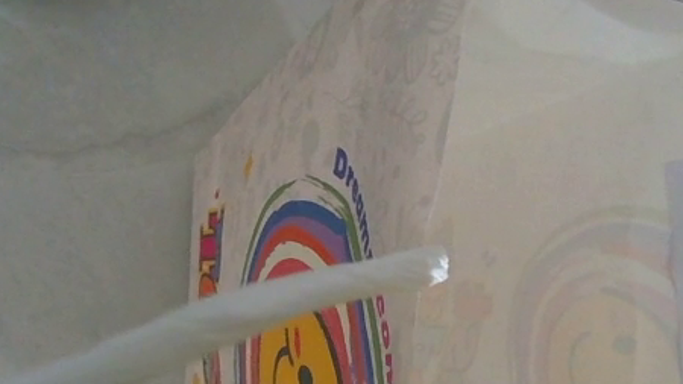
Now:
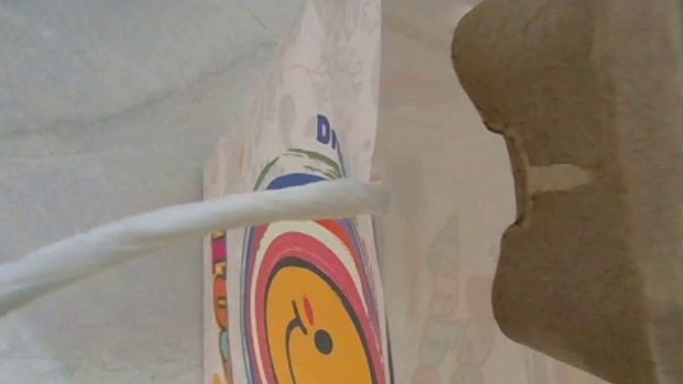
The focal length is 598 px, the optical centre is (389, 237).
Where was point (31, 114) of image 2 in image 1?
[101, 129]
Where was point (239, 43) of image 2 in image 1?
[289, 50]
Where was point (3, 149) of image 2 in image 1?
[78, 163]
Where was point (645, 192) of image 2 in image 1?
moved
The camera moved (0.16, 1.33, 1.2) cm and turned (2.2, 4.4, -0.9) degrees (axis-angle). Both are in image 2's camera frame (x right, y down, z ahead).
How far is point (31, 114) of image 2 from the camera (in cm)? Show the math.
Match in image 1: (101, 129)
Lens distortion: small
Without the rotation = (101, 129) rotated by (-2.2, -4.4, 0.9) degrees = (46, 144)
Disparity in y = 144 - 114 = 30 px
Pixels from centre = 144 - 237 = -93 px
Depth = (focal length * move down - pixels from centre * move ahead) / disparity = (598 * 1.33 - (-93) * 1.2) / 30 = (795.34 - (-111.6)) / 30 = 906.94 / 30 = 30.2 cm
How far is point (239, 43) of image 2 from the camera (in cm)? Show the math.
Match in image 1: (289, 50)
Lens distortion: small
Without the rotation = (289, 50) rotated by (-2.2, -4.4, 0.9) degrees = (245, 70)
Disparity in y = 70 - 43 = 27 px
Pixels from centre = 70 - 237 = -167 px
Depth = (focal length * move down - pixels from centre * move ahead) / disparity = (598 * 1.33 - (-167) * 1.2) / 27 = (795.34 - (-200.4)) / 27 = 995.74 / 27 = 36.9 cm
